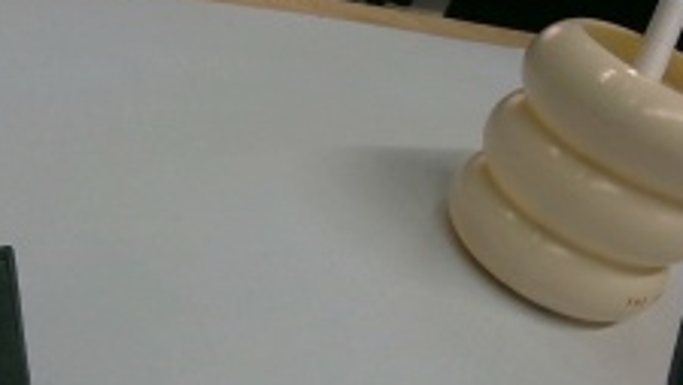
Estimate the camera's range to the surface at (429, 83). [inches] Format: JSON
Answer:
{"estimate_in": 18.2}
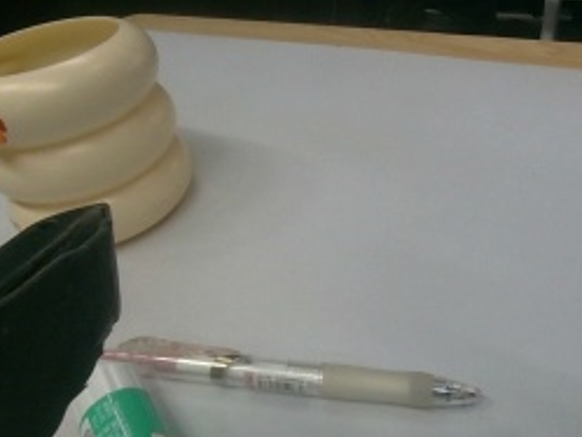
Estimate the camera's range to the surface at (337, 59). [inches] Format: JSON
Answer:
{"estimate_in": 16.8}
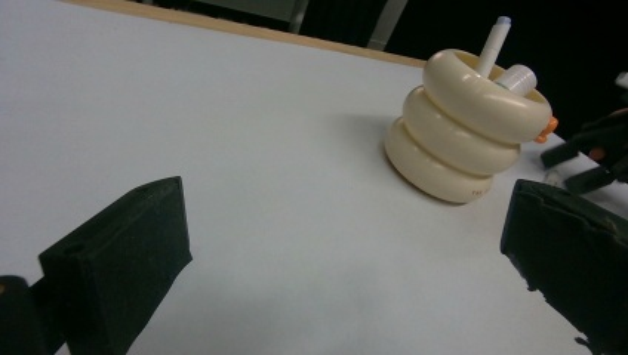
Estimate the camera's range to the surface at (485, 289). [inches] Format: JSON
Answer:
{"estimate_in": 8.4}
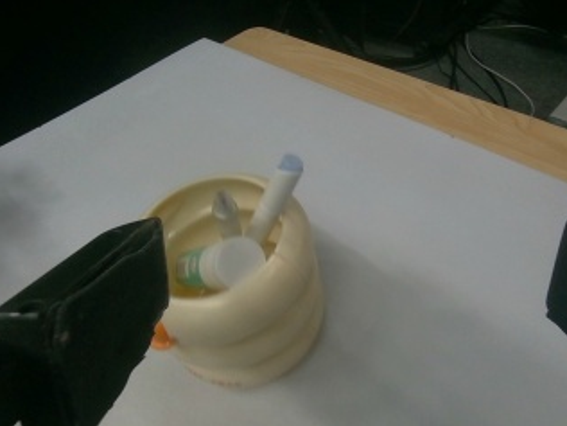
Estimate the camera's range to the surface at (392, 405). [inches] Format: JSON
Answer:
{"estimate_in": 8.8}
